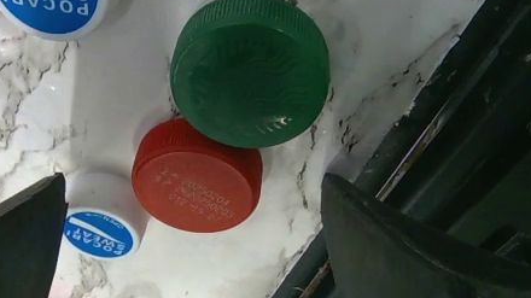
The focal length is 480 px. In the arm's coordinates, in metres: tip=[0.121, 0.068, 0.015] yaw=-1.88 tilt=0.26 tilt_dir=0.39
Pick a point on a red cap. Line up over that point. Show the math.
Red cap: pixel (198, 183)
Where the gripper would land: (192, 189)
Offset right in the image ≈ 0.003 m
Offset up in the image ≈ 0.007 m
Image right, in the arm's axes = (cos(yaw), sin(yaw)) = (cos(-1.88), sin(-1.88)) = (-0.304, -0.953)
Image up, in the arm's axes = (-sin(yaw), cos(yaw)) = (0.953, -0.304)
Move = offset right × image right + offset up × image up = 0.003 × (-0.304, -0.953) + 0.007 × (0.953, -0.304) = (0.006, -0.005) m
Goal = tip + move = (0.121, 0.068) + (0.006, -0.005) = (0.127, 0.063) m
Length of the move = √(0.006² + (-0.005)²) = 0.008 m
Lined up before the move (within 0.02 m)? 0.008 < 0.02, so yes
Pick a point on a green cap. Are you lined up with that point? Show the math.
Green cap: pixel (249, 70)
Where the gripper would land: (192, 189)
Offset right in the image ≈ 0.016 m
Offset up in the image ≈ 0.047 m
Image right, in the arm's axes = (cos(yaw), sin(yaw)) = (cos(-1.88), sin(-1.88)) = (-0.304, -0.953)
Image up, in the arm's axes = (-sin(yaw), cos(yaw)) = (0.953, -0.304)
Move = offset right × image right + offset up × image up = 0.016 × (-0.304, -0.953) + 0.047 × (0.953, -0.304) = (0.040, -0.030) m
Goal = tip + move = (0.121, 0.068) + (0.040, -0.030) = (0.161, 0.038) m
Length of the move = √(0.040² + (-0.030)²) = 0.050 m
Lined up (within 0.02 m)? 0.050 ≥ 0.02, so no
